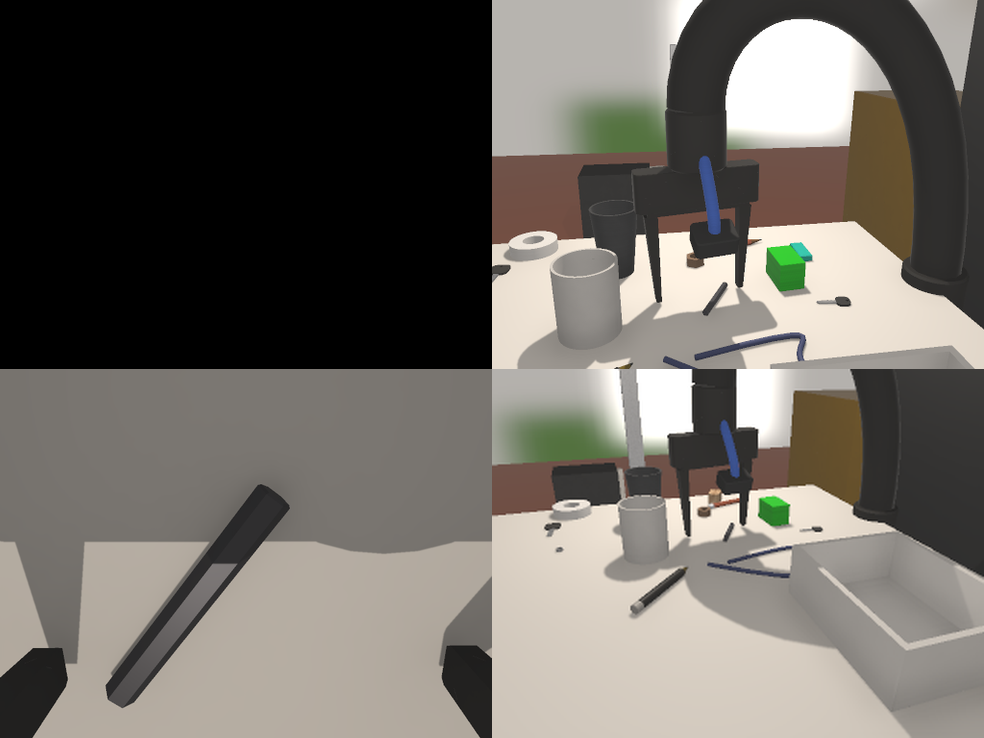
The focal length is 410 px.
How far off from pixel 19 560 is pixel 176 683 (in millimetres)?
56

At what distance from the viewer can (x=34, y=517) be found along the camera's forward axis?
0.106 meters

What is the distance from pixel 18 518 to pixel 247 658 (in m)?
0.072

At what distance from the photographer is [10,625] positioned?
117mm

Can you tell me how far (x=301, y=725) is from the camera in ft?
0.414

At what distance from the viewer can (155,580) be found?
0.111 meters

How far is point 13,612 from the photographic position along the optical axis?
0.379 ft

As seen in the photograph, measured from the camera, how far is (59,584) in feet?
0.368

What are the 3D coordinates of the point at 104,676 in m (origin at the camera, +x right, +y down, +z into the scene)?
(-0.042, 0.037, 0.122)

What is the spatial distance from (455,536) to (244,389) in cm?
6.4

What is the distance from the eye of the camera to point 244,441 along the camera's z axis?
0.098 metres

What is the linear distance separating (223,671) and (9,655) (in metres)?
0.063

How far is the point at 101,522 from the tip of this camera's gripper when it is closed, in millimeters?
55

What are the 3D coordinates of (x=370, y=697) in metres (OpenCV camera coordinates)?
(0.037, 0.043, 0.122)

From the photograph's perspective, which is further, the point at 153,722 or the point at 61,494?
the point at 153,722

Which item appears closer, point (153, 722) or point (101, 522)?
point (101, 522)

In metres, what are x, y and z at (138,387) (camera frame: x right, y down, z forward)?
(-0.025, -0.038, 0.095)

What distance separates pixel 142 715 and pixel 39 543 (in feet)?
0.196

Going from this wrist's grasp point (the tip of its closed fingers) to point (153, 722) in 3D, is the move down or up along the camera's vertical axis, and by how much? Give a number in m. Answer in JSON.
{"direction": "down", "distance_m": 0.022}

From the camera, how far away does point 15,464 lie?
0.102 metres

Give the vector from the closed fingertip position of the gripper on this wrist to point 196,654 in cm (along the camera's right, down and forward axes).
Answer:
(-1.6, -0.1, 0.5)

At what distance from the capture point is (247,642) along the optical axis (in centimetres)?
11.7

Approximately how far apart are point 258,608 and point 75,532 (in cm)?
5.3
